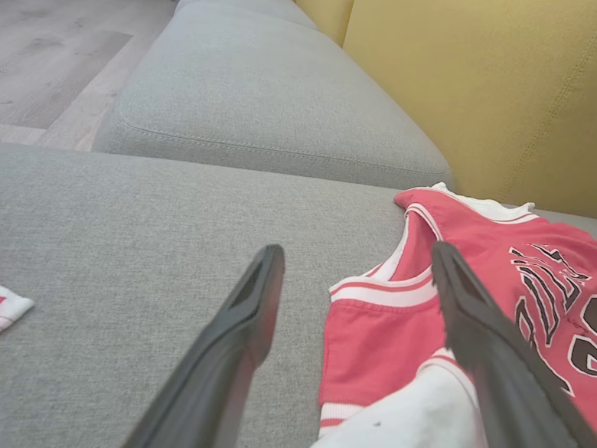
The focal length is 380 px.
Comparing the yellow backrest at (515, 67) and point (265, 419), the more distant object is the yellow backrest at (515, 67).
From the viewpoint of this photo, point (285, 367) is 19.8 centimetres away.
A straight line from point (285, 367) to the yellow backrest at (515, 67) would be 61.2 centimetres long.
Point (192, 137) sits 51.0 centimetres from the camera.
